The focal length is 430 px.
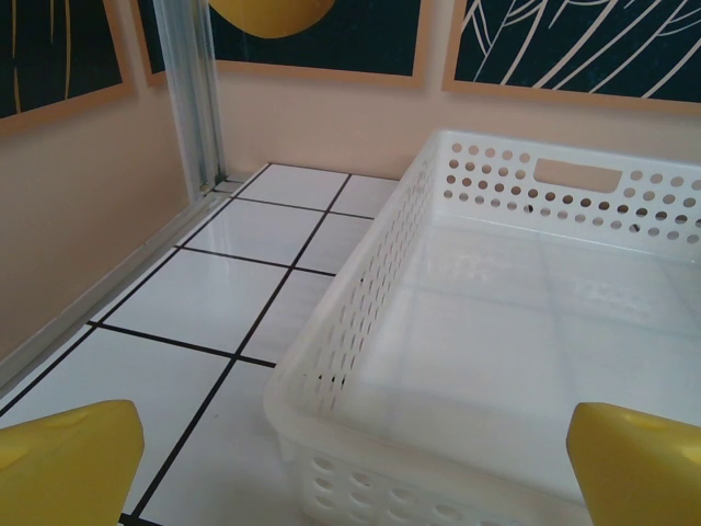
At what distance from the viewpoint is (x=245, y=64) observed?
1.532ft

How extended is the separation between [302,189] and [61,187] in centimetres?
22.0

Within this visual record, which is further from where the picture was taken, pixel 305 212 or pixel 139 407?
pixel 305 212

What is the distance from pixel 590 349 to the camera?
27.8cm

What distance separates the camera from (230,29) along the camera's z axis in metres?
0.451

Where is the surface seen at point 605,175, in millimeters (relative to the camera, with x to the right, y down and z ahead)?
(222, -78, 372)

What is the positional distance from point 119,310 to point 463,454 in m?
0.238

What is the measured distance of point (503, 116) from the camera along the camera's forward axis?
1.431 feet

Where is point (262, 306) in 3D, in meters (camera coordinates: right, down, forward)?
(-0.060, 0.029, 0.305)

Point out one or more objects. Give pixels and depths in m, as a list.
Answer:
- white basket (360, 330): 0.244 m

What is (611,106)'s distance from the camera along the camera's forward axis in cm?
40.9

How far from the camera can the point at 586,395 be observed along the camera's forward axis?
24.7cm

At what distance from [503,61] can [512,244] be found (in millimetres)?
178

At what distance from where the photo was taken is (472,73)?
422mm

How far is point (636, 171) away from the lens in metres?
0.356

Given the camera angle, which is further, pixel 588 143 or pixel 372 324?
pixel 588 143

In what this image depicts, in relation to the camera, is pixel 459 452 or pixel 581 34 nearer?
pixel 459 452

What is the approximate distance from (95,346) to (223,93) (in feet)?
1.092
